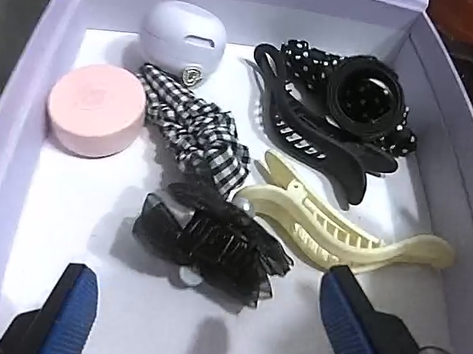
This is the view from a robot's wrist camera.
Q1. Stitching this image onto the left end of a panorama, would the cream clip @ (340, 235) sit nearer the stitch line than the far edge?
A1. yes

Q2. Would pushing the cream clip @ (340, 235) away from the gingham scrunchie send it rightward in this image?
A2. yes

